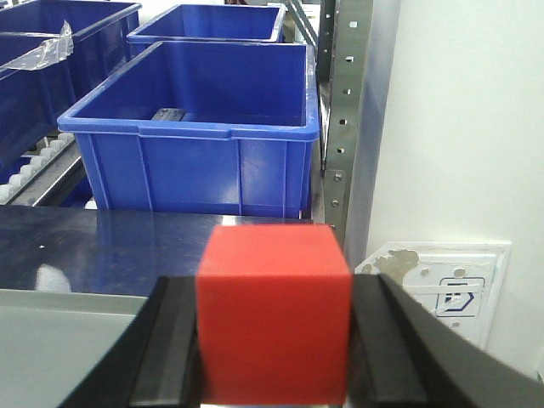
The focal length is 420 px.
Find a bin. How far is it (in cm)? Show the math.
Position in the image: (196, 153)
Endpoints: (58, 121), (318, 131)
Size in pixels = √((318 - 58)² + (131 - 121)²) = 260 px
Physical size ≈ 33.3 cm
Distance = focal length · physical size / size in pixels = 420 · 33.3 / 260 = 53.8 cm
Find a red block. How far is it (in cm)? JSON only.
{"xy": [274, 293], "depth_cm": 8.8}
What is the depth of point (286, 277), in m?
0.086
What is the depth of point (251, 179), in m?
0.575
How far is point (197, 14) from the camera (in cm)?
124.7
